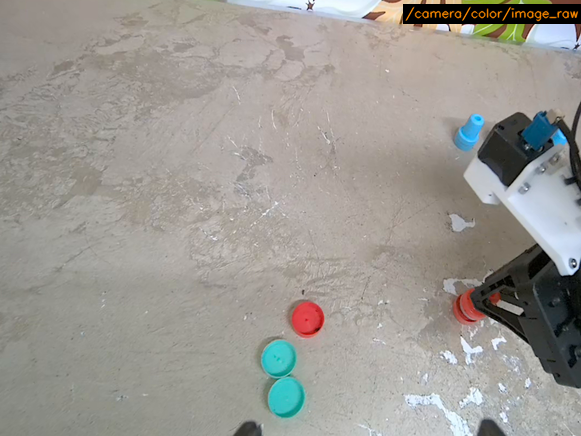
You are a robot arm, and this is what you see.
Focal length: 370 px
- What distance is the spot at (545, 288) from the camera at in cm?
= 18.0
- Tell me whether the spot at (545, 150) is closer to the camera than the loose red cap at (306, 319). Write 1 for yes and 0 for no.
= 1
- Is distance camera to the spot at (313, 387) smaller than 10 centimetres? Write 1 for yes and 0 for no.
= 0
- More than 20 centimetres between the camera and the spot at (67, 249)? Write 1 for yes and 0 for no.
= 1
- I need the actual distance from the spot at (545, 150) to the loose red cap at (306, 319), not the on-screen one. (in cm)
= 20.8
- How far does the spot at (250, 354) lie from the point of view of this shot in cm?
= 28.8
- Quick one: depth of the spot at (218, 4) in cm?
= 51.7
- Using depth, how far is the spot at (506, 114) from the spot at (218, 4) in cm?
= 40.6
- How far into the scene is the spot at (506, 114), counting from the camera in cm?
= 46.1
